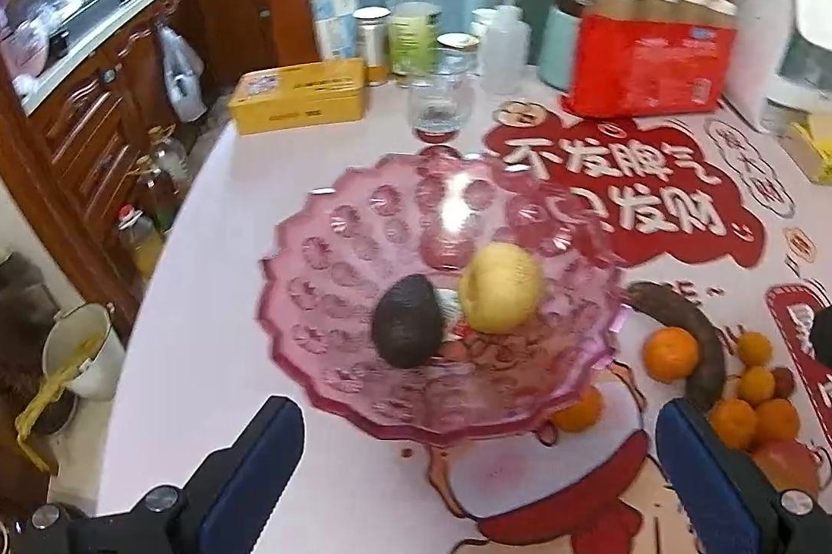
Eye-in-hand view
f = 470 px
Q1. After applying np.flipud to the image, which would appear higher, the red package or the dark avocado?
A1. the dark avocado

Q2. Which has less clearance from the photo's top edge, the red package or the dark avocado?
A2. the red package

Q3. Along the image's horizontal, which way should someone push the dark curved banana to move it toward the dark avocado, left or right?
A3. left

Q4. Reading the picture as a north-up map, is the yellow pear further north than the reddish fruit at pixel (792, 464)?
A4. yes

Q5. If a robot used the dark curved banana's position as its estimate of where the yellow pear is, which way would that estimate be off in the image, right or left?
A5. right

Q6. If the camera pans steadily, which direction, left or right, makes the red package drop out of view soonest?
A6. left

